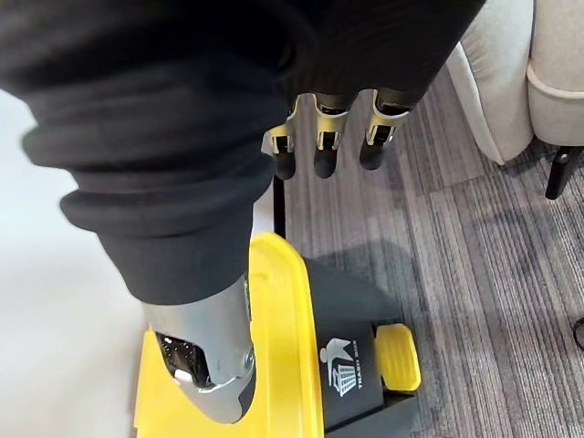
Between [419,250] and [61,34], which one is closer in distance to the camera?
[61,34]

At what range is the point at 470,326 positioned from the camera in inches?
19.97

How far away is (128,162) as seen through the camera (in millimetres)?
48

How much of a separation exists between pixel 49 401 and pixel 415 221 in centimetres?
72.0

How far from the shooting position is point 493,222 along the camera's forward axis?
1.724 ft

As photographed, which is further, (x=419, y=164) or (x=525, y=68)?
(x=419, y=164)

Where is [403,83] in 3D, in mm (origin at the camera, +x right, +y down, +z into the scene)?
(31, -38, 72)

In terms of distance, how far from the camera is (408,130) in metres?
0.69

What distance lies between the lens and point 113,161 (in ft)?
0.15

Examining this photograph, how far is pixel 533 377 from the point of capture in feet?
1.43

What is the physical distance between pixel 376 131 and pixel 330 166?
40 mm

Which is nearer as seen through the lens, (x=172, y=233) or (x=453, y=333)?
(x=172, y=233)

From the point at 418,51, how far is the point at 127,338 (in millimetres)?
560

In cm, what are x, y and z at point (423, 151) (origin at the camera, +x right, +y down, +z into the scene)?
(32.8, -18.4, 65.0)

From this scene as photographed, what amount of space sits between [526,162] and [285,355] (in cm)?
57.0

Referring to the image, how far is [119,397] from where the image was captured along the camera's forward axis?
44.3 centimetres

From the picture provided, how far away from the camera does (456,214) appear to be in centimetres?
57.1

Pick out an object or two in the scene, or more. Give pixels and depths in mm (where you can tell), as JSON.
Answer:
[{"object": "lid", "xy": [284, 337], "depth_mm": 273}, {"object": "pedal", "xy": [399, 356]}, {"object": "light grey sofa", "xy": [512, 73], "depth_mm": 281}]
